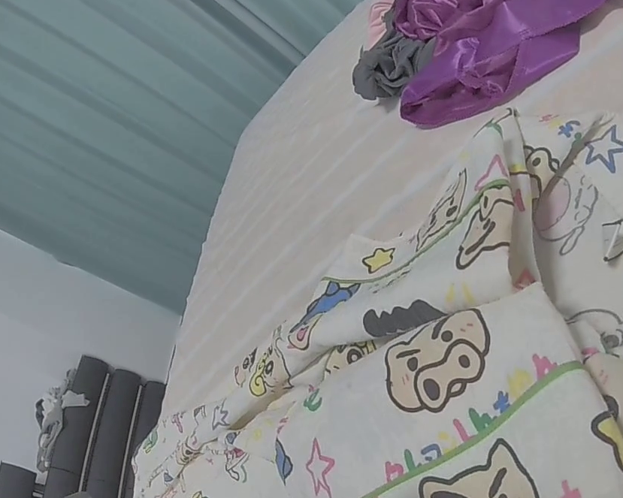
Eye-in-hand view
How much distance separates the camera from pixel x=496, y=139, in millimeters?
160 mm

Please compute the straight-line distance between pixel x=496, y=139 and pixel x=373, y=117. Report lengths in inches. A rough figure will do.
11 in

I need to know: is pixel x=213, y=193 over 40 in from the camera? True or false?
True

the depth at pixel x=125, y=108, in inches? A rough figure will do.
67 in

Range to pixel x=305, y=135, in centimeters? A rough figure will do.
63 cm

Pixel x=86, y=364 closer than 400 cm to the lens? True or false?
True

